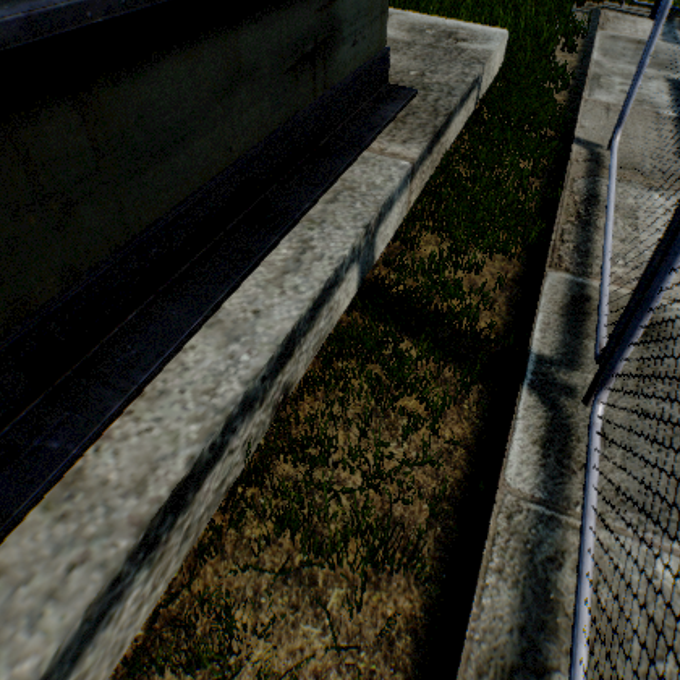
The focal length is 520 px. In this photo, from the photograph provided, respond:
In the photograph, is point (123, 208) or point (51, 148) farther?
point (123, 208)

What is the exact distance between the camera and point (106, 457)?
2324mm

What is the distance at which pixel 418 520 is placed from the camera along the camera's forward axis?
9.27 ft

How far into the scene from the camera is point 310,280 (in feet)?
10.1

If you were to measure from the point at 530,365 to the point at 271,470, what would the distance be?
5.62 ft

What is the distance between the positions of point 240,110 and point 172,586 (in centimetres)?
256

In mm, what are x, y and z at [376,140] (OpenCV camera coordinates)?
(328, -1753, 4328)

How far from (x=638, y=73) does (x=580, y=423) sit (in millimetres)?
3910

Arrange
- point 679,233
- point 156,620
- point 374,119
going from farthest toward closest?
point 374,119 → point 156,620 → point 679,233

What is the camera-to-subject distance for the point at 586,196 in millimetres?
4698

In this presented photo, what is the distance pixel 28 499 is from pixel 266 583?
1098 millimetres

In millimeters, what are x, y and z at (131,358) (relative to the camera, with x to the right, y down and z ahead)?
(-969, 68, 2617)

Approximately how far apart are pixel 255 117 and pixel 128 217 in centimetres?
116

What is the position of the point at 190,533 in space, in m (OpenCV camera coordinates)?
(-0.64, 0.84, 2.51)

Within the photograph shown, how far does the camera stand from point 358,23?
4.14m

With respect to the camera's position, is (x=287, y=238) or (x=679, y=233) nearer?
(x=679, y=233)

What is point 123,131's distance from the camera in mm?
2371

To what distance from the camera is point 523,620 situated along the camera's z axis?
234 centimetres

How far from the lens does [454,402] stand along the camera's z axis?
326 centimetres

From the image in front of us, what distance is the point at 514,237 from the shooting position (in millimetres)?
4267

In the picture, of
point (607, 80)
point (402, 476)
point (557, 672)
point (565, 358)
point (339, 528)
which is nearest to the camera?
point (557, 672)

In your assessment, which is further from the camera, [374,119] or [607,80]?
[607,80]

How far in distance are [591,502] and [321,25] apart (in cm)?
356
